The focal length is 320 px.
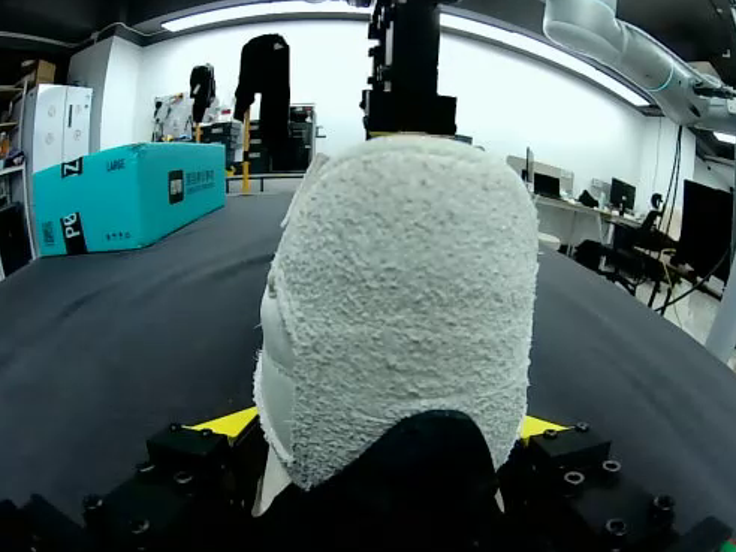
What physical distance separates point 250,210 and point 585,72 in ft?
13.438

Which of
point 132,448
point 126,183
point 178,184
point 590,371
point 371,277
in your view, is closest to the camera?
point 371,277

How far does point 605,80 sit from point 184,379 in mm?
4557

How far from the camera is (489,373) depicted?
2.34 inches

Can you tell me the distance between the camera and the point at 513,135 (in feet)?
10.054

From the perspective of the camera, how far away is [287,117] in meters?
2.105

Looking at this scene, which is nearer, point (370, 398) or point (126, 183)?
point (370, 398)

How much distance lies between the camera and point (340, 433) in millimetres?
59

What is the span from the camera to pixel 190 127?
2.768 meters

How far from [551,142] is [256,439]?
161.55 inches

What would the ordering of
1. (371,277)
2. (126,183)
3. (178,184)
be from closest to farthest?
(371,277) → (126,183) → (178,184)

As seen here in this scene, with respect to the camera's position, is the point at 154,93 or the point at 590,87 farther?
the point at 590,87

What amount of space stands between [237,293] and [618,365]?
0.322 m

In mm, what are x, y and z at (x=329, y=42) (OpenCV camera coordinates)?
(-417, -2423, 2607)

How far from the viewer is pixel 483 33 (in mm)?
2396

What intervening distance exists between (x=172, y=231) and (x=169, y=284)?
25.8 cm

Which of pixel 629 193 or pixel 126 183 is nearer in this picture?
pixel 126 183

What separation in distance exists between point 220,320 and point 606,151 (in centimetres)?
474.4

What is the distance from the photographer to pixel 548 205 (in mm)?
3274

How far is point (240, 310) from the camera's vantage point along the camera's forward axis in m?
0.235

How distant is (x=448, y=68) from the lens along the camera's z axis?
2778mm

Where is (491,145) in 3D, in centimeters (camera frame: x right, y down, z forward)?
(134.6, -145.8, 310.3)

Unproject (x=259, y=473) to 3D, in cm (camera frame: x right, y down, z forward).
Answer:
(-3.4, 6.0, 8.0)
